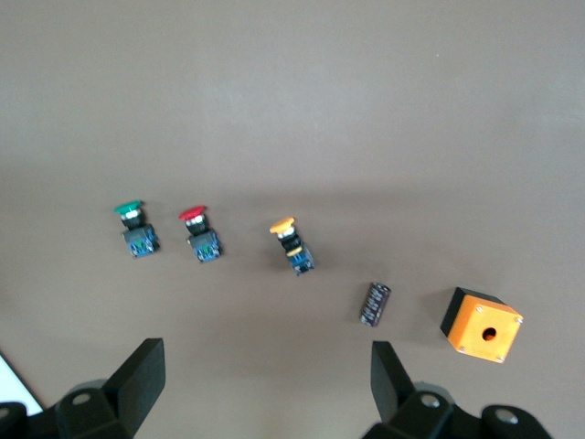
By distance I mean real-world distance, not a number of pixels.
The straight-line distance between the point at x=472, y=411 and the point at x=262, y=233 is 47 cm.
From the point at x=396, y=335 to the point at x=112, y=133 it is 53 cm.
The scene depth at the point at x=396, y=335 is 57 cm.
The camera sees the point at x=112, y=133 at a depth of 50 cm.
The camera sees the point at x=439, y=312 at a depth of 56 cm.
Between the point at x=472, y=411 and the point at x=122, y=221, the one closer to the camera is the point at x=122, y=221.
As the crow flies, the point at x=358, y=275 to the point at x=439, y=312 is 14 cm.
